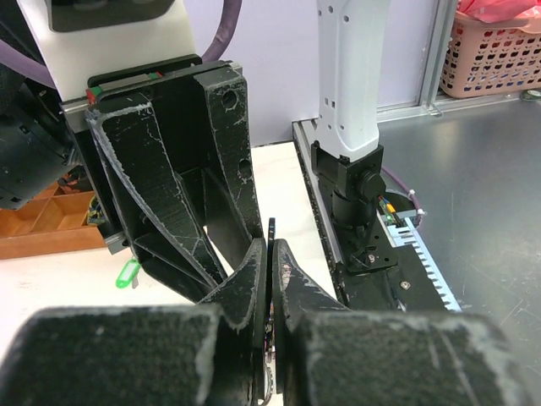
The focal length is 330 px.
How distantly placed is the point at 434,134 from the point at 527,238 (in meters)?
0.272

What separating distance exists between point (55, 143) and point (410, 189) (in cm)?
49.9

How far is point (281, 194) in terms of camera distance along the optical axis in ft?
1.902

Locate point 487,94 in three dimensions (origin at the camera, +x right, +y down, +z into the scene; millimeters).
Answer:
(463, -237, 714)

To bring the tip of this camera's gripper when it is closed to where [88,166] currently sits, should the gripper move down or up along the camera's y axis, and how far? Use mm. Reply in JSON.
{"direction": "up", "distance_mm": 35}

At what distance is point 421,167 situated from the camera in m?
0.583

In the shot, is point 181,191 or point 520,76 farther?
point 520,76

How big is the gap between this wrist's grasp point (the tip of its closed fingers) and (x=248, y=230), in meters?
0.014

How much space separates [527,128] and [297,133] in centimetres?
44.8

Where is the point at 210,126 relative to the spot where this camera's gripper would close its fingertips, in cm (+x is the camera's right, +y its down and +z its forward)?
(-2.5, -5.1, -1.3)

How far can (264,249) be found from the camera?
129 millimetres

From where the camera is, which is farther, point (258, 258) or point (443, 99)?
point (443, 99)

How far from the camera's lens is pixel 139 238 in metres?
0.165

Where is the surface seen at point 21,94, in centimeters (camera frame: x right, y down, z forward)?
(-13.9, -5.9, 17.8)

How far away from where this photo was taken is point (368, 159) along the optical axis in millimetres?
389

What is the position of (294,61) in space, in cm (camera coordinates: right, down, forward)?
(3.7, -27.9, 65.0)

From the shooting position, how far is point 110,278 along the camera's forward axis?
48.8 centimetres

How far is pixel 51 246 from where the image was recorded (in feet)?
1.714

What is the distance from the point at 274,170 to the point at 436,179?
0.286 meters

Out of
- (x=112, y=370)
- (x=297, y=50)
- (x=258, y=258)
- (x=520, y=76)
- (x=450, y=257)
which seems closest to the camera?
(x=112, y=370)

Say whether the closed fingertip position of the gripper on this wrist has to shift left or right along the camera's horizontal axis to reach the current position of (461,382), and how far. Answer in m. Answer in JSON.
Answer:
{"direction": "right", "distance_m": 0.019}

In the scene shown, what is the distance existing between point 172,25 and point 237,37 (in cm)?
52.9

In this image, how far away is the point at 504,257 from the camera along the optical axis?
0.436m

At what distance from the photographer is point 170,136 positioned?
0.472ft

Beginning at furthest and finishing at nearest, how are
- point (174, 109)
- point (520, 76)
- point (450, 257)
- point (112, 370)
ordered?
1. point (520, 76)
2. point (450, 257)
3. point (174, 109)
4. point (112, 370)

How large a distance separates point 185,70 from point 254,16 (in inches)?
20.84

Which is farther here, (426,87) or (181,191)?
(426,87)
